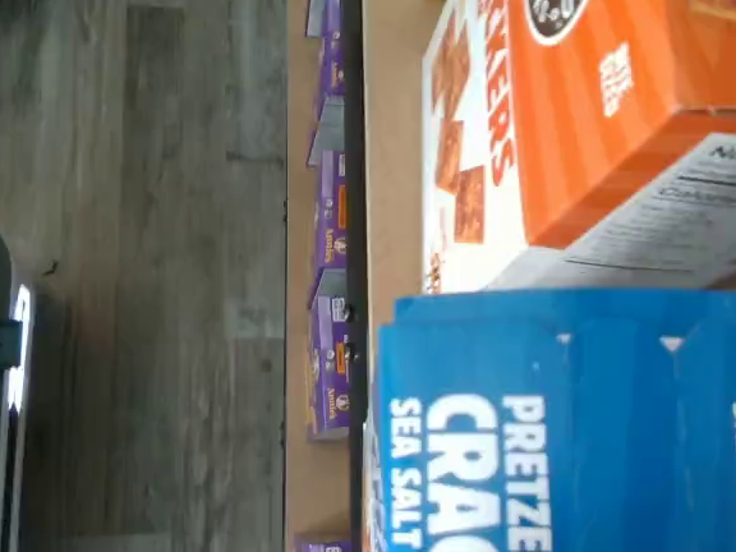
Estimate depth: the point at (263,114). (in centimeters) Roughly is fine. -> 114 centimeters
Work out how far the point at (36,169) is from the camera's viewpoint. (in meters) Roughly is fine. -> 1.06 meters
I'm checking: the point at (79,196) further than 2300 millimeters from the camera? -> no
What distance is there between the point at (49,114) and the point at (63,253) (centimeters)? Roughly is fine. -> 20 centimeters
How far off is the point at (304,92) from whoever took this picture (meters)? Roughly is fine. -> 1.09 meters
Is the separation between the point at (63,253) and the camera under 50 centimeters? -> no
